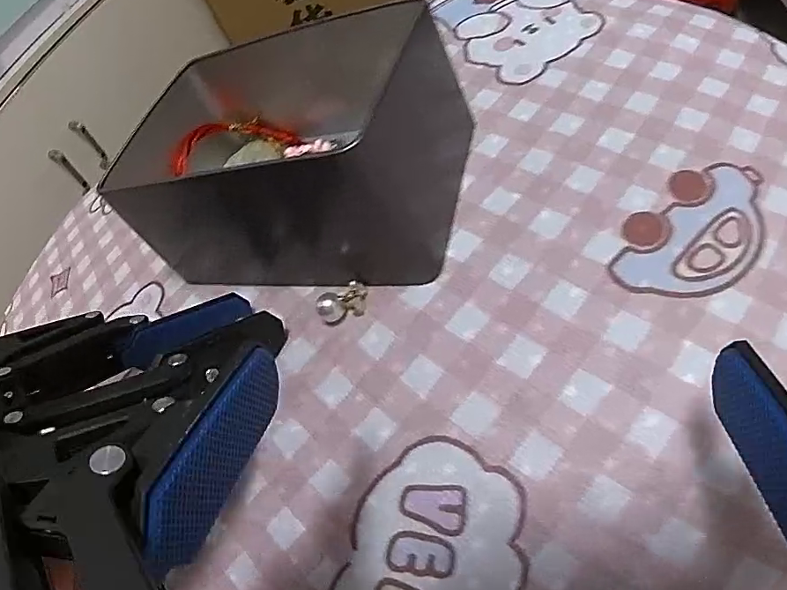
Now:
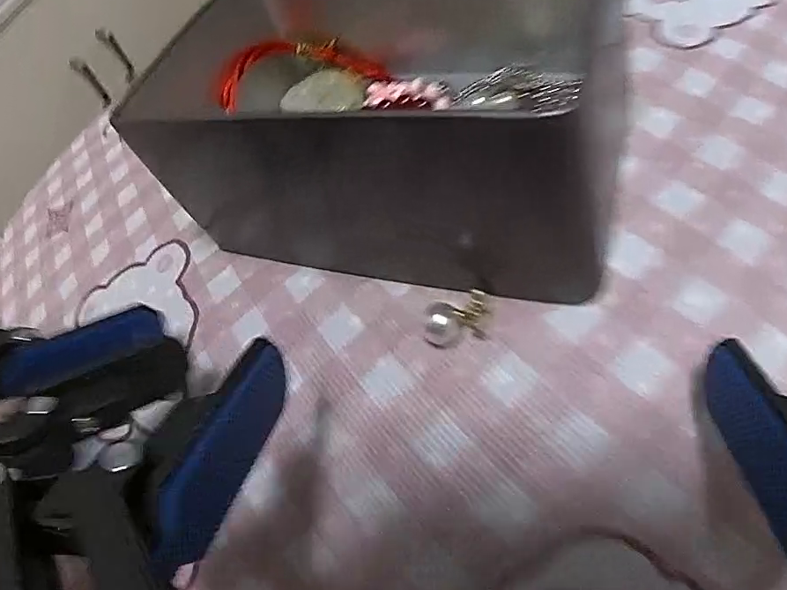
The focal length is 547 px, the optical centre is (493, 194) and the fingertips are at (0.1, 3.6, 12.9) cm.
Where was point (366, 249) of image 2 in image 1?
[282, 266]
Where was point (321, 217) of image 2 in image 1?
[249, 247]
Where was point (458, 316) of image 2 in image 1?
[340, 300]
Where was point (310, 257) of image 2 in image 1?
[248, 278]
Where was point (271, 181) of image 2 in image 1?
[209, 221]
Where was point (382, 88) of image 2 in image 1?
[295, 150]
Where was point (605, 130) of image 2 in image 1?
[435, 158]
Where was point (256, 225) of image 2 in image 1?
[210, 260]
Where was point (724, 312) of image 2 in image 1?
[528, 276]
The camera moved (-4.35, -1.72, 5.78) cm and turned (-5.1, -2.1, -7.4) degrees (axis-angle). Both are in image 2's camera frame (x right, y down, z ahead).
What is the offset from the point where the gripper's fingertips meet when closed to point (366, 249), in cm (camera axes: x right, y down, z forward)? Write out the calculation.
In image 1: (282, 266)
Lens distortion: too large to triangulate
Depth by eye ≈ 14.4 cm
Right of the camera = (x - centre x) * depth / focal length = (366 - 493) * 14.4 / 547 = -3.3 cm
Down from the camera = (y - centre y) * depth / focal length = (249 - 194) * 14.4 / 547 = 1.4 cm
Offset = (right, down, depth) - fingertips = (-3.3, 1.4, 14.4) - (0.1, 3.6, 12.9) = (-3.4, -2.2, 1.5) cm
Between the fingers? no
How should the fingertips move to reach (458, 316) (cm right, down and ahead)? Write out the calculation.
In image 1: (340, 300)
Lens distortion: too large to triangulate
Depth by eye ≈ 14.3 cm
Right of the camera = (x - centre x) * depth / focal length = (458 - 493) * 14.3 / 547 = -0.9 cm
Down from the camera = (y - centre y) * depth / focal length = (316 - 194) * 14.3 / 547 = 3.2 cm
Offset = (right, down, depth) - fingertips = (-0.9, 3.2, 14.3) - (0.1, 3.6, 12.9) = (-1.0, -0.4, 1.4) cm
Between the fingers? maybe
